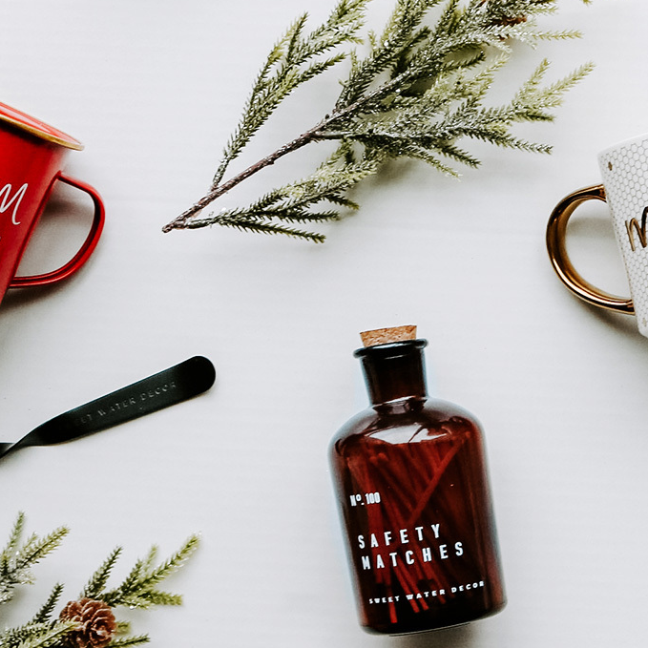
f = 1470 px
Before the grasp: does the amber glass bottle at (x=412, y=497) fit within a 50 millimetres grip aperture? no
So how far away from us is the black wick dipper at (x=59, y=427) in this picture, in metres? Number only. 0.687
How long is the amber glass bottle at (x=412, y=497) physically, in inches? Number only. 5.1
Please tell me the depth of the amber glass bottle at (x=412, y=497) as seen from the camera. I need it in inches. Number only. 24.7
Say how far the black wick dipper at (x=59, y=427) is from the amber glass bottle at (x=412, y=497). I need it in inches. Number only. 7.1
